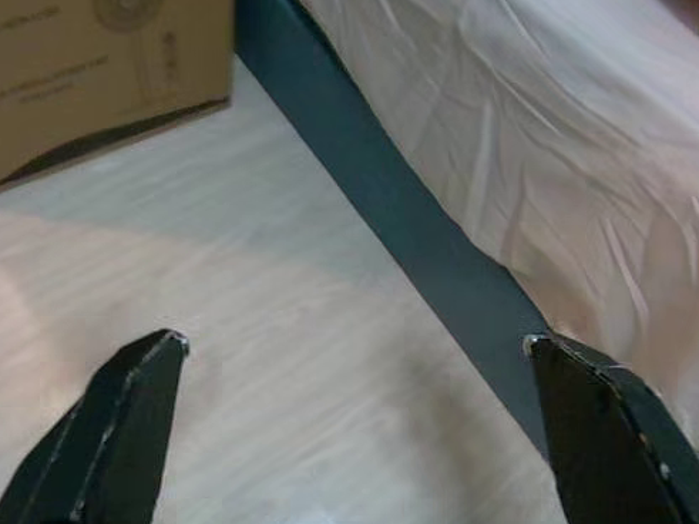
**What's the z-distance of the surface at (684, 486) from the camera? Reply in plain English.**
By my estimate, the surface at (684, 486) is 7.0 centimetres from the camera.

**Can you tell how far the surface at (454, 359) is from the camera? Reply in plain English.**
From where the picture was taken, the surface at (454, 359) is about 81.7 centimetres away.

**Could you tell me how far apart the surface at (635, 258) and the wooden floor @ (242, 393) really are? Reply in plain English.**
The 3D distance between the surface at (635, 258) and the wooden floor @ (242, 393) comes to 48.2 centimetres.

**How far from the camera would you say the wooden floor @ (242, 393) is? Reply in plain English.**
In this image, the depth of the wooden floor @ (242, 393) is roughly 74.0 centimetres.

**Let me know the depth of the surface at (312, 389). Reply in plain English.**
The camera is separated from the surface at (312, 389) by 75.9 centimetres.

